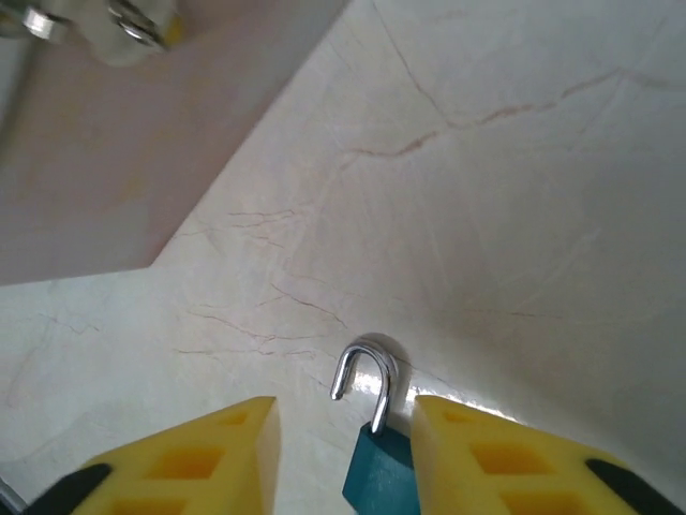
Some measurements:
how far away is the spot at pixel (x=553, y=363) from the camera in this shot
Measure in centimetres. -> 9.8
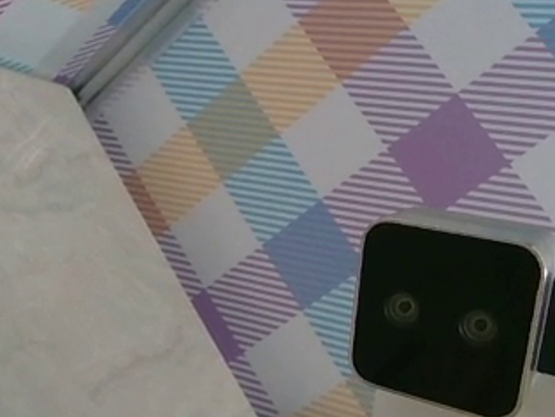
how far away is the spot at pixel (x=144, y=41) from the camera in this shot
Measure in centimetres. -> 83.5
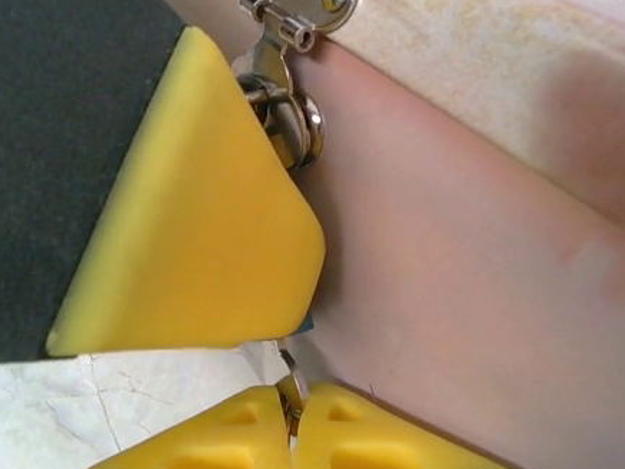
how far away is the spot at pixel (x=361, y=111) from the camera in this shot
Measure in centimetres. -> 7.2
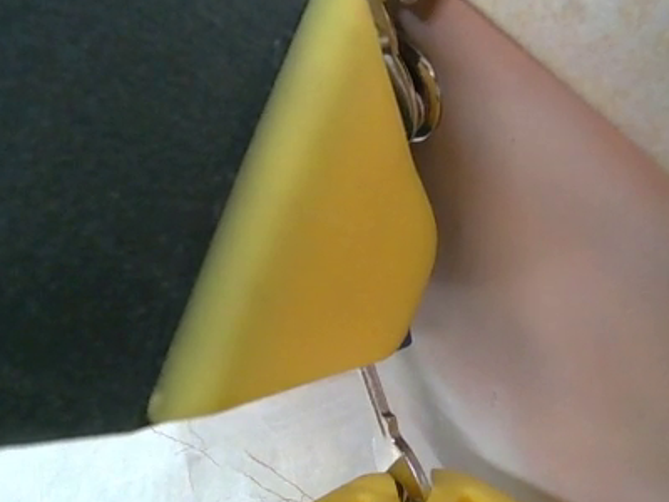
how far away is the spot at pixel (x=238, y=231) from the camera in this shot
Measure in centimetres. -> 4.5
